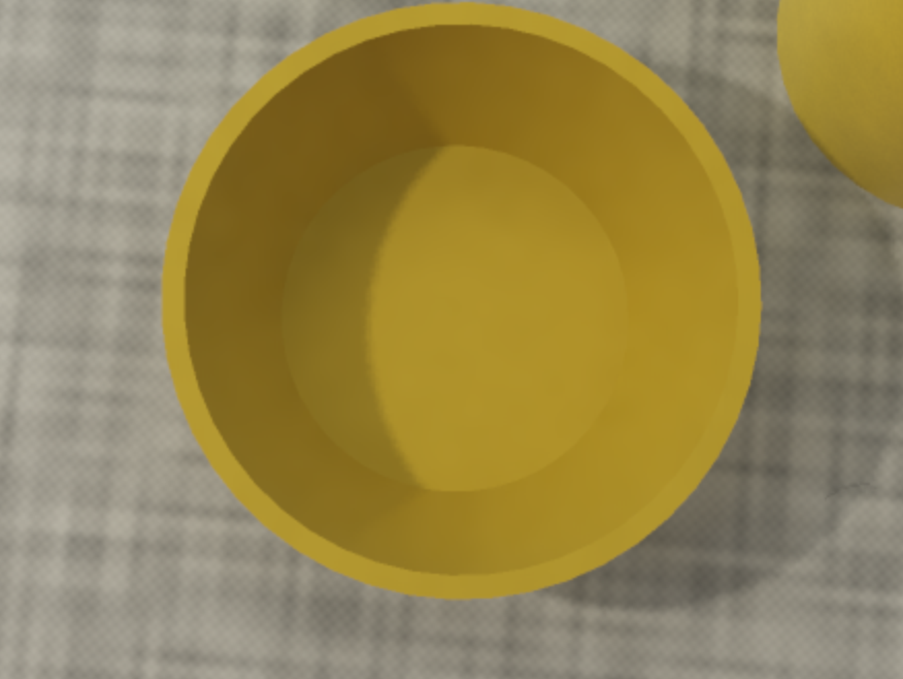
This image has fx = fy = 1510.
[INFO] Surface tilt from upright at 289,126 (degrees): 18
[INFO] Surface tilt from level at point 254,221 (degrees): 70
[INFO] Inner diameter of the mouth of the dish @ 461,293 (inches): 4.0
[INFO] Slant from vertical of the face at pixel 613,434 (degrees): 21
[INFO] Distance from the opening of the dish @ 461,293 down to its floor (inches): 1.6
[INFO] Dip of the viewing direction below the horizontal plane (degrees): 85
